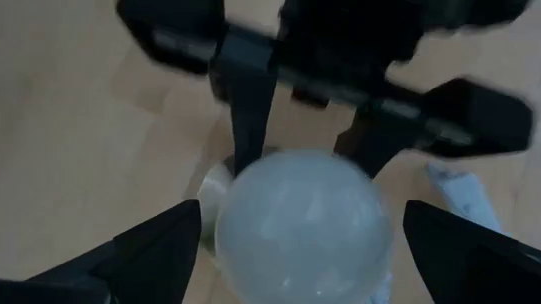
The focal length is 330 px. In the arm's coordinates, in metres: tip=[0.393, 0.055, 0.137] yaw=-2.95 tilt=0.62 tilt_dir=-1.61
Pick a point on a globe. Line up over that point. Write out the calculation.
Globe: pixel (301, 235)
Going straight down, the gripper lands at: (306, 215)
Error right in the picture ~ -0.004 m
Error up in the picture ~ -0.006 m
Picture right, in the arm's axes = (cos(yaw), sin(yaw)) = (cos(-2.95), sin(-2.95)) = (-0.982, -0.190)
Picture up, in the arm's axes = (-sin(yaw), cos(yaw)) = (0.190, -0.982)
Move = error right * picture right + error up * picture up = -0.004 * (-0.982, -0.190) + (-0.006) * (0.190, -0.982) = (0.003, 0.007) m
Goal = tip + move = (0.393, 0.055) + (0.003, 0.007) = (0.396, 0.062) m
Length of the move = sqrt(0.003**2 + 0.007**2) = 0.008 m
Lined up before moving (within 0.02 m)? 0.008 < 0.02, so yes
